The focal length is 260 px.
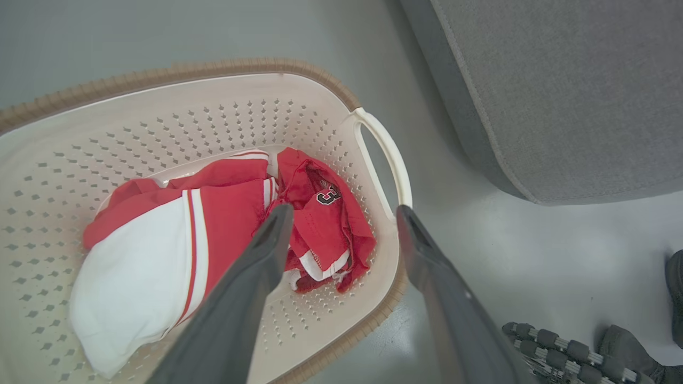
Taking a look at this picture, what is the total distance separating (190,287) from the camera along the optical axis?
0.752 feet

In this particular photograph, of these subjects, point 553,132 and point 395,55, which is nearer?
point 553,132

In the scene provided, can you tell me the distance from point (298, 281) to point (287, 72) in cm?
21.9

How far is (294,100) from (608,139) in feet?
0.944

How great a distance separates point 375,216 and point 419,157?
20.6cm

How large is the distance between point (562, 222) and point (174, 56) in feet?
2.259

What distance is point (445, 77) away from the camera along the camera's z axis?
346mm

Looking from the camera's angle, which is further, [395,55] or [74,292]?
[395,55]

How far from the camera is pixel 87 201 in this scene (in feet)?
0.766

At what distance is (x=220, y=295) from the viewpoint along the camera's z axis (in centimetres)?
6.7

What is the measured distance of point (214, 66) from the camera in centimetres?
18.1

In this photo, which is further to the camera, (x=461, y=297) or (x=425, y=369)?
(x=425, y=369)

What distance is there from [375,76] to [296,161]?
0.718ft

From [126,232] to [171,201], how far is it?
0.151 ft

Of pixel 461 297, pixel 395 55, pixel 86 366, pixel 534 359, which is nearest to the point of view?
pixel 461 297

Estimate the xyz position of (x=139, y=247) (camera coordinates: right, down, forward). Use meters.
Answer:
(-0.179, 0.039, 0.220)

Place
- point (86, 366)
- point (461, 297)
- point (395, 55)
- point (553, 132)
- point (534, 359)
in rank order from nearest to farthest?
point (461, 297), point (86, 366), point (553, 132), point (534, 359), point (395, 55)

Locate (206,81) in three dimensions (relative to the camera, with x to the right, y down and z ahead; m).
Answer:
(-0.100, -0.090, 0.186)

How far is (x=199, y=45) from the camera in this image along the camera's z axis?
31.0 centimetres

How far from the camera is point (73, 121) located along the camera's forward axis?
0.529ft

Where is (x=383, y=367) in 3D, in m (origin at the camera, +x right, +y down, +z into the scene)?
(0.054, 0.218, 0.336)

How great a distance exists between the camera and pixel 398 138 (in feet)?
1.300

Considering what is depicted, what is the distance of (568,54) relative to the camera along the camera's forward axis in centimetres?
22.0
